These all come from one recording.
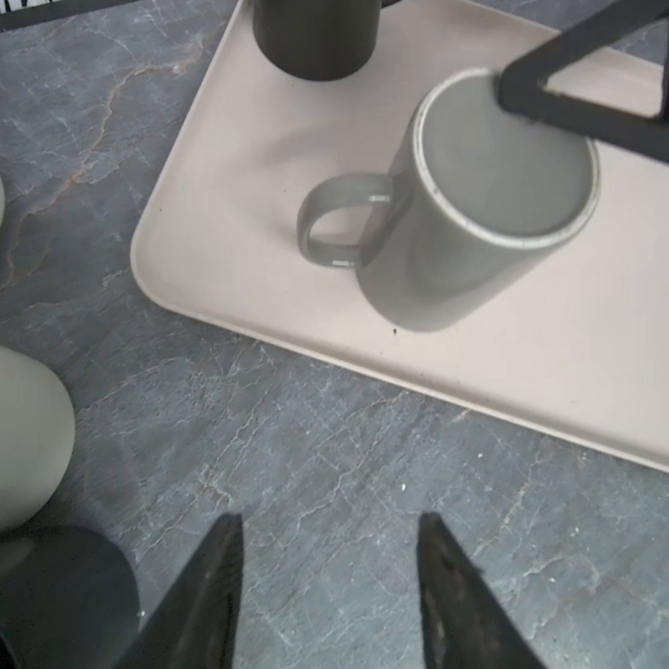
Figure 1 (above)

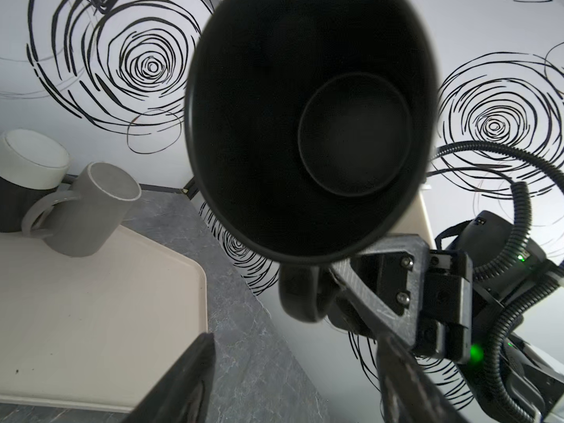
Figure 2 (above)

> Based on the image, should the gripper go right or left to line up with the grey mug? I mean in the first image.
right
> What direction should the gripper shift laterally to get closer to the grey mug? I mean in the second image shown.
left
